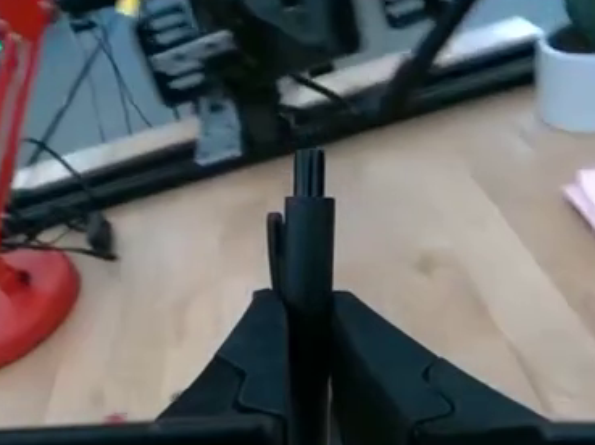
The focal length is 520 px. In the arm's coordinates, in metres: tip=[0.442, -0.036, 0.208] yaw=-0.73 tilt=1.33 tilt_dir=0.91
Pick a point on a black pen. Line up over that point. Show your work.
Black pen: at (303, 270)
Spot straight below the gripper: (309, 311)
Gap right in the image ≈ 0.003 m
Gap up in the image ≈ -0.003 m
Image right, in the arm's axes = (cos(yaw), sin(yaw)) = (cos(-0.73), sin(-0.73)) = (0.745, -0.667)
Image up, in the arm's axes = (-sin(yaw), cos(yaw)) = (0.667, 0.745)
Move = gap right · image right + gap up · image up = 0.003 · (0.745, -0.667) + (-0.003) · (0.667, 0.745) = (0.000, -0.004) m
Goal = tip + move = (0.442, -0.036) + (0.000, -0.004) = (0.442, -0.040) m
Length of the move = √(0.000² + (-0.004)²) = 0.004 m
Lined up before moving (within 0.02 m)? 0.004 < 0.02, so yes
